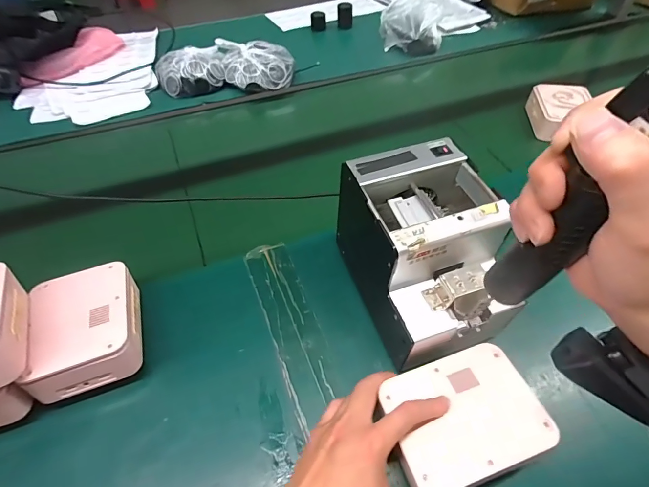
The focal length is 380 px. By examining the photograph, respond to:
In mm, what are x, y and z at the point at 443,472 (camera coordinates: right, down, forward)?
(94, 181, 301)

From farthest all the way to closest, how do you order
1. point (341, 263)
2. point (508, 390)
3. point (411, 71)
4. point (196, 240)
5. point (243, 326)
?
point (411, 71) > point (196, 240) > point (341, 263) > point (243, 326) > point (508, 390)

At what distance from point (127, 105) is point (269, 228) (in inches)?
17.02

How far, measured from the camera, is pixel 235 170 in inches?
26.23

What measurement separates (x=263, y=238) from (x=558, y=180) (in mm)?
385

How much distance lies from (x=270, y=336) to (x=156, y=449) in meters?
0.149

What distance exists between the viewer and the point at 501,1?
1041mm

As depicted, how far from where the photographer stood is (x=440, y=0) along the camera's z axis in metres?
1.070

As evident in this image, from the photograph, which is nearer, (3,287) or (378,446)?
(378,446)

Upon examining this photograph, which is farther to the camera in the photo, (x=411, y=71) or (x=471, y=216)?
(x=411, y=71)

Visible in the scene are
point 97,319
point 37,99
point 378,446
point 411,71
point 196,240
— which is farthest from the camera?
point 411,71

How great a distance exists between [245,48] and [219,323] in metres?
0.602

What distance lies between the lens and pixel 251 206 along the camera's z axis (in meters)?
0.558

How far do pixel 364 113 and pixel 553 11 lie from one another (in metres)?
0.622

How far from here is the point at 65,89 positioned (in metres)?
0.761

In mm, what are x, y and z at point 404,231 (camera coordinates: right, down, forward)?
(70, -11, 332)

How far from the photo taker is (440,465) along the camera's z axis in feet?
0.998

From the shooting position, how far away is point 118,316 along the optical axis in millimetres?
379

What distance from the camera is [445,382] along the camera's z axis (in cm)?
34.9

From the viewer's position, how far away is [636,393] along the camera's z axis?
23.6cm

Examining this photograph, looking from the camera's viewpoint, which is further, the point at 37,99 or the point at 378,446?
the point at 37,99

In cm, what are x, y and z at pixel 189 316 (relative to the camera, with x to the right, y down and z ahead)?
(-15.8, 8.5, 44.3)

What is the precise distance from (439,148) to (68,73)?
82.1cm
